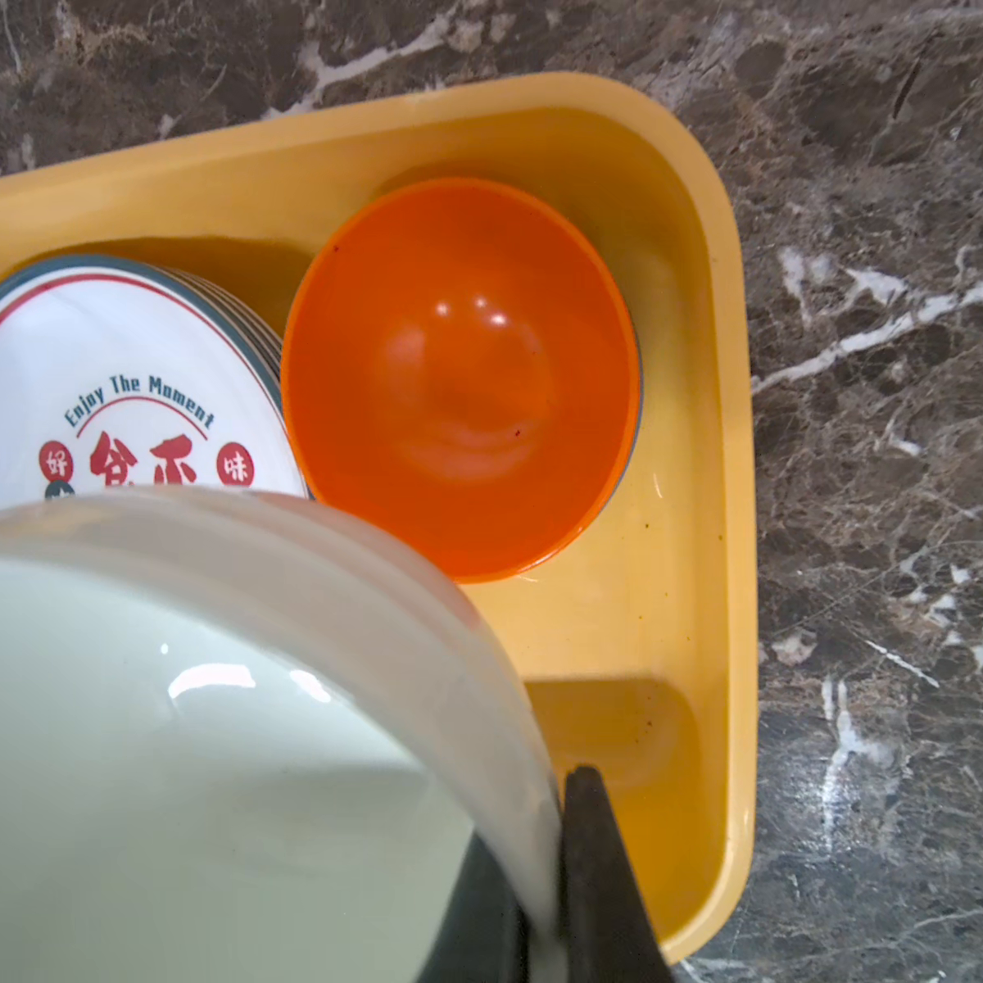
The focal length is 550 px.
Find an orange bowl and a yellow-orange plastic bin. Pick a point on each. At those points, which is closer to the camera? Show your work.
Orange bowl: at (461, 353), depth ~ 20.4 cm
Yellow-orange plastic bin: at (625, 626), depth ~ 22.9 cm
Depths: 20.4 < 22.9
Closer to the camera: orange bowl
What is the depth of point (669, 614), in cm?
22.2
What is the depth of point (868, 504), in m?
0.207
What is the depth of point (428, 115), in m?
0.147
